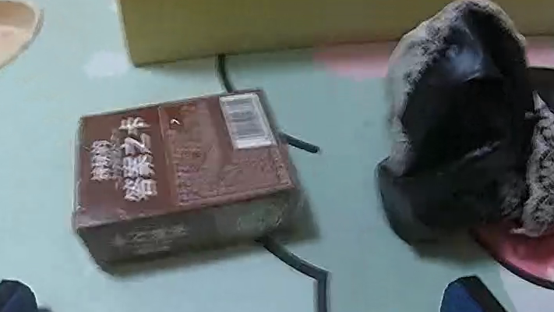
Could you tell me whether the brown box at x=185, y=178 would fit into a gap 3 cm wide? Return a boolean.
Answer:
False
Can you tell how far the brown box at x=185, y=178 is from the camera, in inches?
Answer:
4.6 in.
